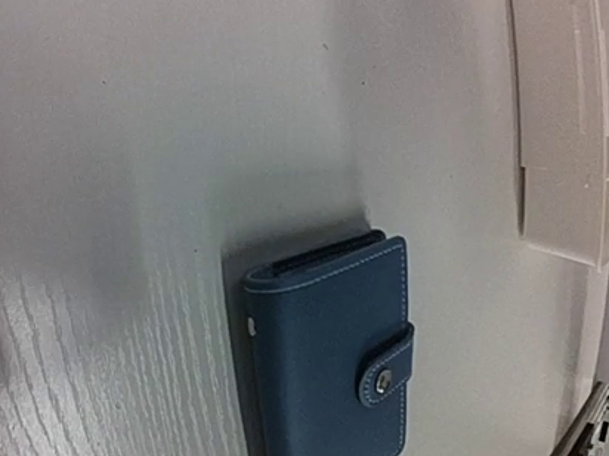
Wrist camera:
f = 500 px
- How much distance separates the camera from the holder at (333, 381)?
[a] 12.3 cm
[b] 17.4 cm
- b
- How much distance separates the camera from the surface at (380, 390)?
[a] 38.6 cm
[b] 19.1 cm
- b
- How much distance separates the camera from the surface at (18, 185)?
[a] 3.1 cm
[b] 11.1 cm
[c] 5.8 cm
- b
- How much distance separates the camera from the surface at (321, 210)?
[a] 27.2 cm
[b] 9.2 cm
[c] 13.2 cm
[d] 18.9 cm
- d
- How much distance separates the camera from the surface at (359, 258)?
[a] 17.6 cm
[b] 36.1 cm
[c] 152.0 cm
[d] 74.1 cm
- a
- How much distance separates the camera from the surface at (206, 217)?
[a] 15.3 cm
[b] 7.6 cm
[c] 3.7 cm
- a
